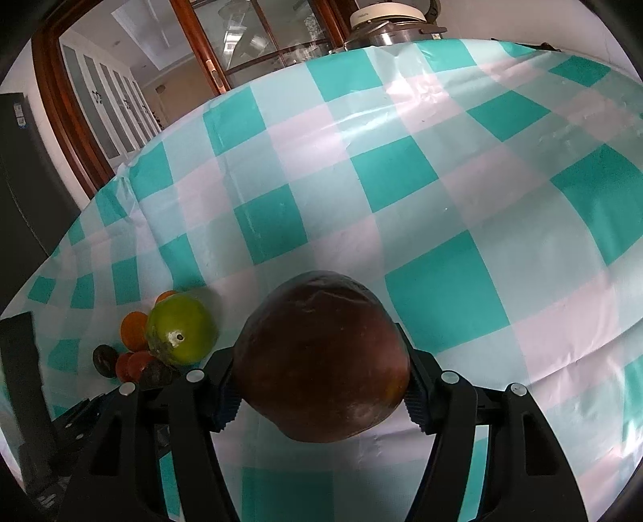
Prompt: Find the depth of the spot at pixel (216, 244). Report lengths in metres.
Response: 0.216 metres.

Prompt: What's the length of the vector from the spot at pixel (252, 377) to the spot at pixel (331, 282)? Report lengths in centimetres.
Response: 4.3 centimetres.

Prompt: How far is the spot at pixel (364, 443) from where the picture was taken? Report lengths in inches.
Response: 4.1 inches.

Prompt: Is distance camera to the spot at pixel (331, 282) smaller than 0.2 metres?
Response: Yes.

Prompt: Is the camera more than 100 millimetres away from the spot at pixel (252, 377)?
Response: No.

